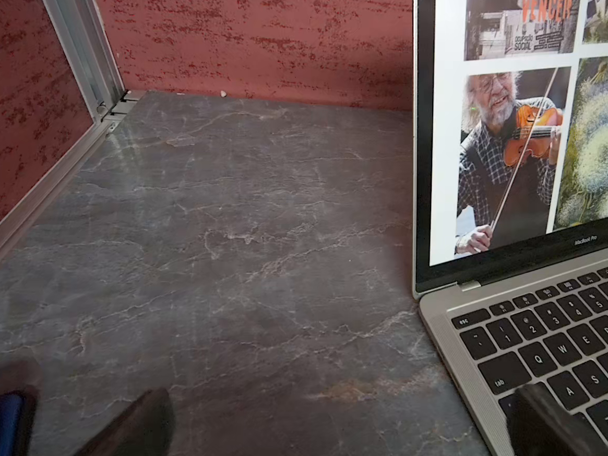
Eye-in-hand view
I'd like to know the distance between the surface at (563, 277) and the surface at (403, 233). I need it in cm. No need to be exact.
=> 12 cm
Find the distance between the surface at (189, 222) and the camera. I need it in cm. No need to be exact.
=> 28 cm
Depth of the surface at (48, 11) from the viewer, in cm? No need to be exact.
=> 38 cm
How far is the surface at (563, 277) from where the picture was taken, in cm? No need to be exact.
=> 23 cm
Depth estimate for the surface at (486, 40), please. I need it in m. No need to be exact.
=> 0.18 m
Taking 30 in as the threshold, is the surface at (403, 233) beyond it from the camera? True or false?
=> false
